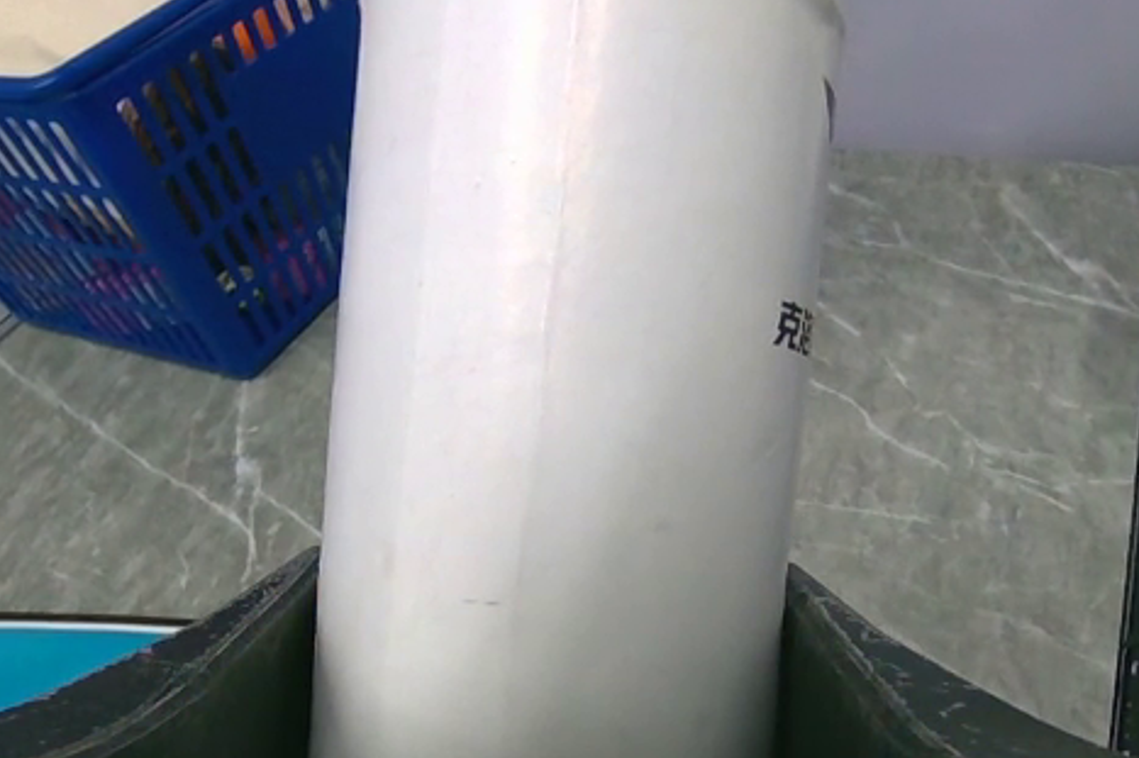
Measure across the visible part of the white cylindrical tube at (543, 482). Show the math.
True size ≈ 5.4 cm
Edges: (330, 467), (792, 501)
Apparent size = √((792 - 330)² + (501 - 467)²) = 463 px
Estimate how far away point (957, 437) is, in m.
0.451
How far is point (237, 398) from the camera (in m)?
0.569
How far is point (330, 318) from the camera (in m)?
0.609
